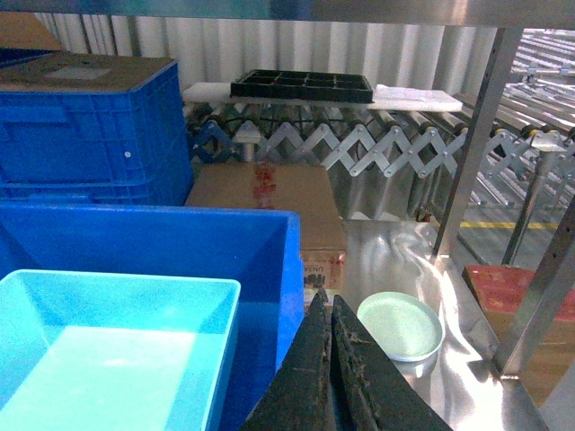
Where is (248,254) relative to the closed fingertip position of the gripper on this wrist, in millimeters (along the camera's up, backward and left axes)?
(-26, -442, 77)

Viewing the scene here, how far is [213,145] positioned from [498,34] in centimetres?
79.7

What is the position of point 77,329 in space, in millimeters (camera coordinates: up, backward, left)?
(-163, -538, 324)

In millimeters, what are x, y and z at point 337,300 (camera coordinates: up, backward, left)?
(-21, -98, -12)

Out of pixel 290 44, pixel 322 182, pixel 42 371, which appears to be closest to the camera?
pixel 42 371

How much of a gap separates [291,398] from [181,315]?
0.491 metres

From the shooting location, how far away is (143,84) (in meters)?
0.634

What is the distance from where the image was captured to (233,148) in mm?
1089

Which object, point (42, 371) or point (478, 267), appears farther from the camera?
point (478, 267)

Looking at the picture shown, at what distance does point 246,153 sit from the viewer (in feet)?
3.547

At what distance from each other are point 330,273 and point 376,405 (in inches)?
30.08

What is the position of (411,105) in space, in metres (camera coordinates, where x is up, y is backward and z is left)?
(0.386, -1.190, -0.387)

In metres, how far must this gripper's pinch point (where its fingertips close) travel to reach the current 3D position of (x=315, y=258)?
0.697

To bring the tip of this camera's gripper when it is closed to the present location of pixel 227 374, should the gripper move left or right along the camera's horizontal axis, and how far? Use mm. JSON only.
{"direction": "left", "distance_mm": 89}

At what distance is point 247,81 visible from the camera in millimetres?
1257

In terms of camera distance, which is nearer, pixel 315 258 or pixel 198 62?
pixel 315 258

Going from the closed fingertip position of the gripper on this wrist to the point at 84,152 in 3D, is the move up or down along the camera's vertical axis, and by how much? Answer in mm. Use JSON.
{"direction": "up", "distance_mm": 143}

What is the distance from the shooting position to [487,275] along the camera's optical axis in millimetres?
1015

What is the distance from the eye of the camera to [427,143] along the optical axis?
1095mm

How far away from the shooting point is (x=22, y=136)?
60.0cm

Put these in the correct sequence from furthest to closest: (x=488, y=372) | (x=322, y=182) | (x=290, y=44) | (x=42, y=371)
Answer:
(x=290, y=44)
(x=322, y=182)
(x=488, y=372)
(x=42, y=371)

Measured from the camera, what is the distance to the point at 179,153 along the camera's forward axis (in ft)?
2.824

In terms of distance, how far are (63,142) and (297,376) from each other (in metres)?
0.687

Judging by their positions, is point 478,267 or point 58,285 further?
point 478,267

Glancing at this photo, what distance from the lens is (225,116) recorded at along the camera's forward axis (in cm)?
114.5

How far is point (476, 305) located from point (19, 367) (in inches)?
34.89

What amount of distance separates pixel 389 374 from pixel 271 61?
170.1 cm
